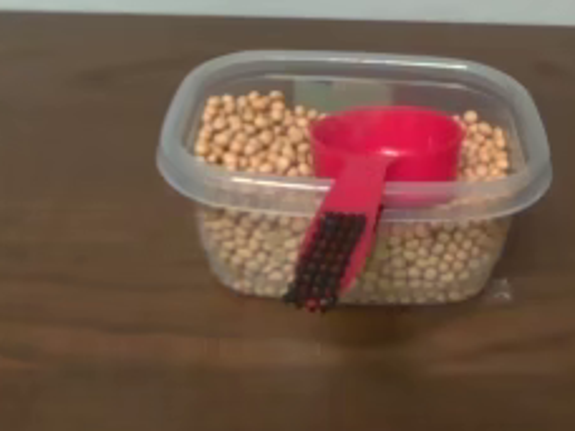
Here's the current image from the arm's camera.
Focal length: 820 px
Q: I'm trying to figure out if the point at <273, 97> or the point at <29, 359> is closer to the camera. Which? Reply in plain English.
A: The point at <29, 359> is in front.
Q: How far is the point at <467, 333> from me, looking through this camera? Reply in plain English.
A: About 34.0 cm.
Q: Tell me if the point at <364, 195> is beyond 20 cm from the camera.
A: Yes
